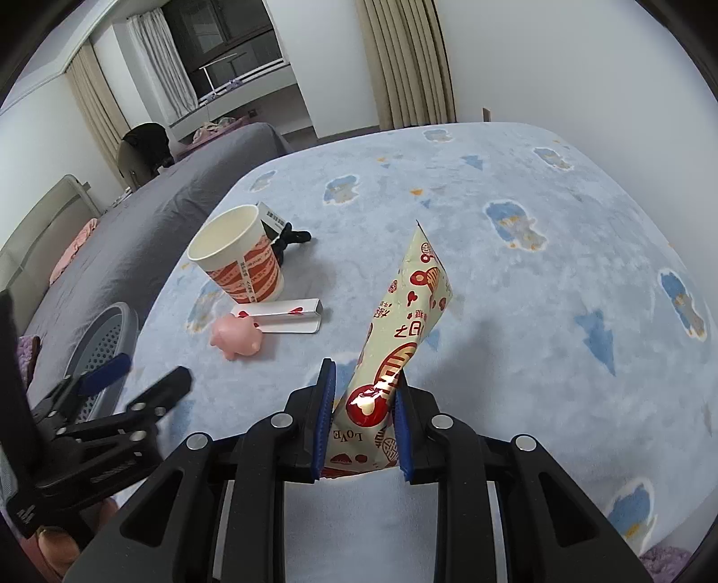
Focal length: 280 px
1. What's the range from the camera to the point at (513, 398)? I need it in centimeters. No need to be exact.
15 centimeters
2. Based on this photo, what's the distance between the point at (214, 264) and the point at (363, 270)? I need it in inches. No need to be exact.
5 inches
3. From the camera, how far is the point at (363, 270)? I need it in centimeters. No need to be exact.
25 centimeters
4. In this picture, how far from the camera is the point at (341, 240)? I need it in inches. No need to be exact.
11 inches
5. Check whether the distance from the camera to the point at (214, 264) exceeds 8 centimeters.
Yes
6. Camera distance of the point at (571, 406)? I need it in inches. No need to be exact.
5 inches
